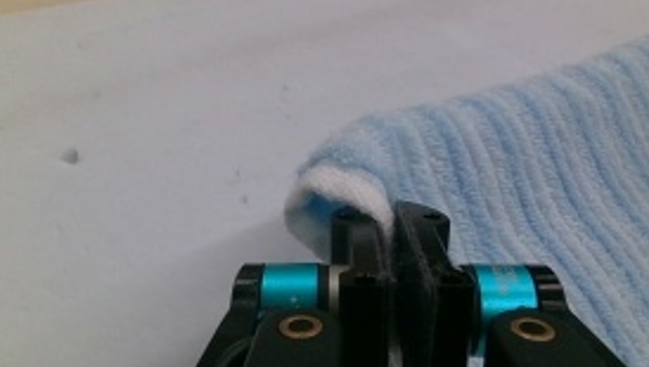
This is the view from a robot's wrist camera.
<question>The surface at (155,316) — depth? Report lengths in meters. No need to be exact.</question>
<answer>0.14 metres</answer>
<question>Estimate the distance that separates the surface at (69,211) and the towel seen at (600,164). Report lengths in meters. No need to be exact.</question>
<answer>0.18 metres</answer>
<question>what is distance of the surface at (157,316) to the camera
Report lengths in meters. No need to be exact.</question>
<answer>0.14 metres</answer>
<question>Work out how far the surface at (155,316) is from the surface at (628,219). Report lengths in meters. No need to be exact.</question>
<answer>0.16 metres</answer>
